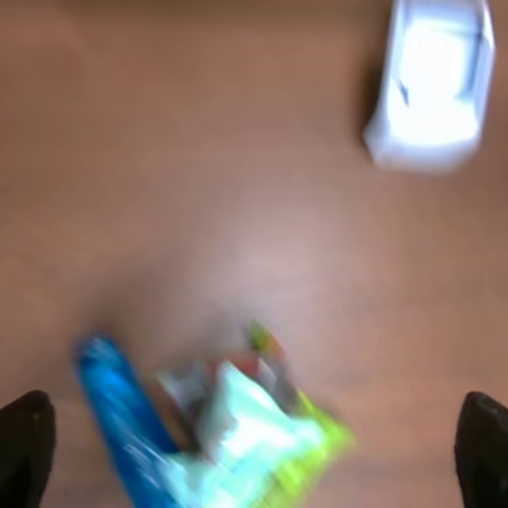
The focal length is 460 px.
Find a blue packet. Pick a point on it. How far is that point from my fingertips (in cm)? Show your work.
Where the fingertips would meet: pixel (243, 417), depth ≈ 9.5 cm
Blue packet: pixel (136, 435), depth ≈ 35.9 cm
Ahead = object depth − fingertip depth = 35.9 − 9.5 = 26.4 cm
Right of the fingertips ≈ -8.7 cm
Down from the fingertips ≈ 10.8 cm
Distance = √(ahead² + right² + down²) = √(26.4² + (-8.7)² + 10.8²) = 29.8 cm
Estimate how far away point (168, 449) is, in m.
0.366
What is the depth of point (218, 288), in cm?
42.1
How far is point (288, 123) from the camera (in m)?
0.452
